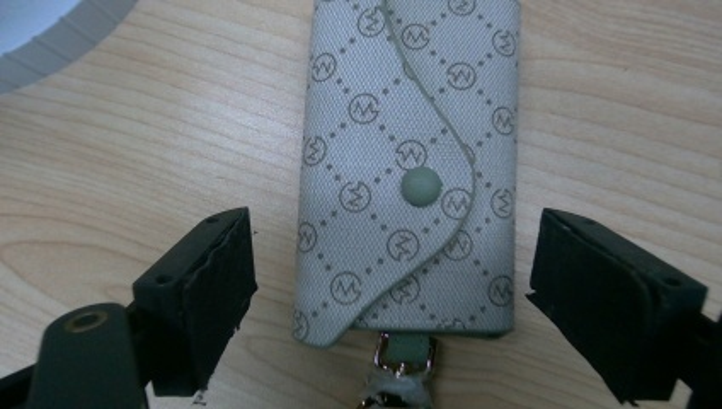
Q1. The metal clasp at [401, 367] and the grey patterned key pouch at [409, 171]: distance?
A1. 58 millimeters

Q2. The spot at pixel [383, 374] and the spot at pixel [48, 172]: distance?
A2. 130 millimeters

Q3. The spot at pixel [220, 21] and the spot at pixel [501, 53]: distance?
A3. 94 millimeters

